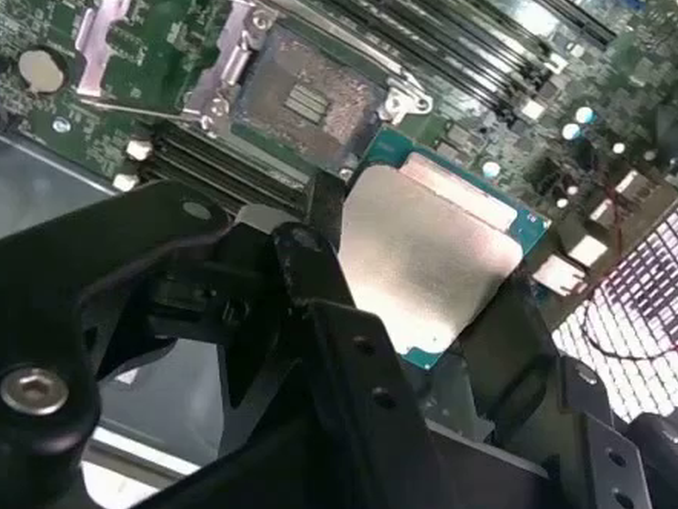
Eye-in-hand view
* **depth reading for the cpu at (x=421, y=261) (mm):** 141
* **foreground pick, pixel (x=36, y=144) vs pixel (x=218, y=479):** pixel (x=218, y=479)
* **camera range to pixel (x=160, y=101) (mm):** 303
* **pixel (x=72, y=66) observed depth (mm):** 296
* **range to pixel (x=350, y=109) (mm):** 293
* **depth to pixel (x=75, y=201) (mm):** 305
